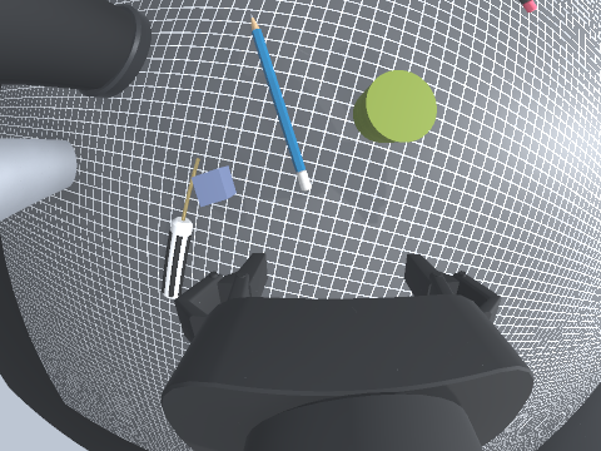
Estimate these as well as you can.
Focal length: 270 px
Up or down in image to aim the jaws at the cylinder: up
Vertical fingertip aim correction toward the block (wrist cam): up
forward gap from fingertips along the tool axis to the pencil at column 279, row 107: 1.7 inches
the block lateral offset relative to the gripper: left: 3.3 inches
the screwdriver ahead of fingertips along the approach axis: 1.2 inches
